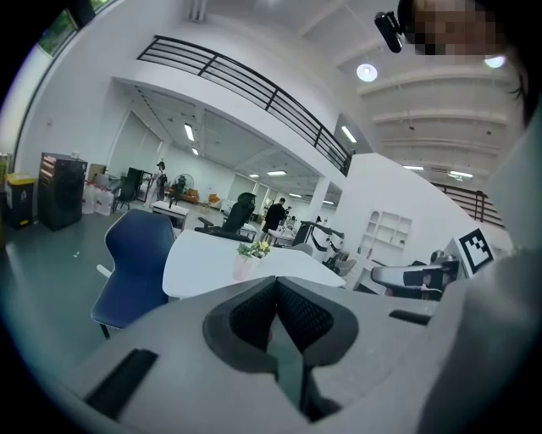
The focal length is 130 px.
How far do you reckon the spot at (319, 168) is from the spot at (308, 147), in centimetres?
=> About 61 centimetres
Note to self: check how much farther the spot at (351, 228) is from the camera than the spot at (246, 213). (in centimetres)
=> About 140 centimetres
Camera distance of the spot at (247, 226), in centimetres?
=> About 273 centimetres
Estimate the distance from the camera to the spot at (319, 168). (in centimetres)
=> About 298 centimetres
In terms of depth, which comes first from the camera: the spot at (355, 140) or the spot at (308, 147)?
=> The spot at (308, 147)
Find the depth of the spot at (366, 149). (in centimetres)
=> About 389 centimetres
